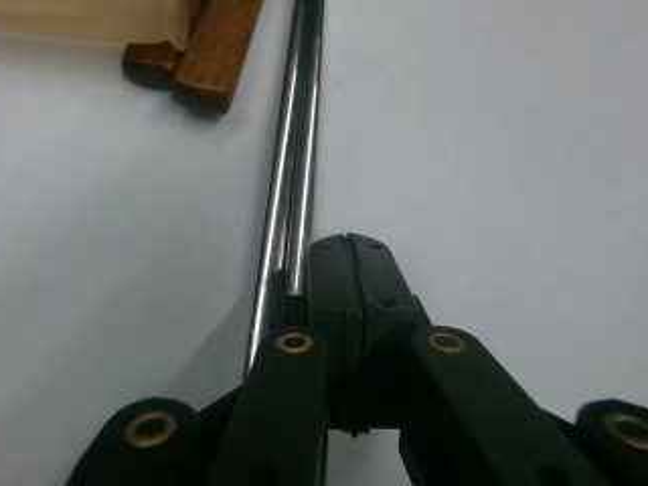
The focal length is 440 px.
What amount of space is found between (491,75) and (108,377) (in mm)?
150

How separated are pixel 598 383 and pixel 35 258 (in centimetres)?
14.9

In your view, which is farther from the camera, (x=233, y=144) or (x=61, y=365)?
(x=233, y=144)

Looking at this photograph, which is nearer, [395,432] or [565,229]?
[395,432]

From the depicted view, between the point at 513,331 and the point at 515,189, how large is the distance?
0.045m

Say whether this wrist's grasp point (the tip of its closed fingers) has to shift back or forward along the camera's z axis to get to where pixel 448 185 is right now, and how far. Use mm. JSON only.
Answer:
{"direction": "forward", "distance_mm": 21}

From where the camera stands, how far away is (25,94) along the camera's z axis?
11.9 cm

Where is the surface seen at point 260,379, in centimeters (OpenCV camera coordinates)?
(-0.9, 1.9, 6.1)

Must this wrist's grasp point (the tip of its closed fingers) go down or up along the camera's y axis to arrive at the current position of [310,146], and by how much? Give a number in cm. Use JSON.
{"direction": "up", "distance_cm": 3.6}

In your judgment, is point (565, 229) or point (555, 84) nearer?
point (565, 229)

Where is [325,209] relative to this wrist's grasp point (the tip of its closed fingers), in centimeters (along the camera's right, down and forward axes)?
(-0.5, -1.7, 0.9)

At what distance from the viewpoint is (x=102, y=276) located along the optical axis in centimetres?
10.6

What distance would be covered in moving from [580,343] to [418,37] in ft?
0.364

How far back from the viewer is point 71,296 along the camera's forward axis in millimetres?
103

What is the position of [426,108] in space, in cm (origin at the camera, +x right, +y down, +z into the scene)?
(3.3, -4.4, 14.4)

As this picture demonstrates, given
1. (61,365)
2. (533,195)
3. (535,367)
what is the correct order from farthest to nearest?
(533,195) > (535,367) > (61,365)

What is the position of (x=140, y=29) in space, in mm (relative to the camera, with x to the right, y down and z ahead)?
(-48, -56, 112)

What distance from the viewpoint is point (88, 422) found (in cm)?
9.4

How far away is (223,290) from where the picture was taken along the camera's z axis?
0.110 meters

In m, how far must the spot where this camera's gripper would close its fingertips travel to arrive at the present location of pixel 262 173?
0.037

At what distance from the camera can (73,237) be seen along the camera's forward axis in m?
0.108

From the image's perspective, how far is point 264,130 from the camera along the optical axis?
0.129m

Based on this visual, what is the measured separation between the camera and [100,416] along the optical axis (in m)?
0.095

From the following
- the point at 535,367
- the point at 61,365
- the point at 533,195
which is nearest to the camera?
the point at 61,365

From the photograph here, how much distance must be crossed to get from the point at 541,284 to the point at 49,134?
144mm

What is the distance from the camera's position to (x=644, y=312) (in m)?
0.131

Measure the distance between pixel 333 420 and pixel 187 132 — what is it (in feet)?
0.290
